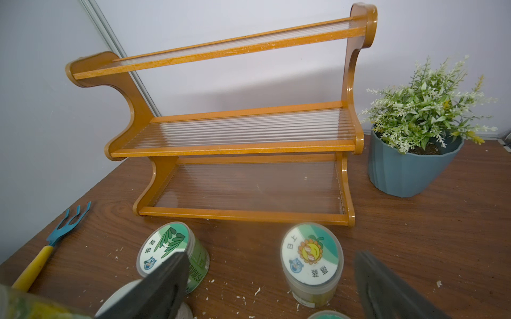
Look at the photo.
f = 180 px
- What's the remaining forward stroke to the yellow-flower jar?
(A) 6 centimeters
(B) 10 centimeters
- (B) 10 centimeters
- Which way should the end effector shift to line up with the yellow-flower jar, left or right?
(A) right
(B) left
- (A) right
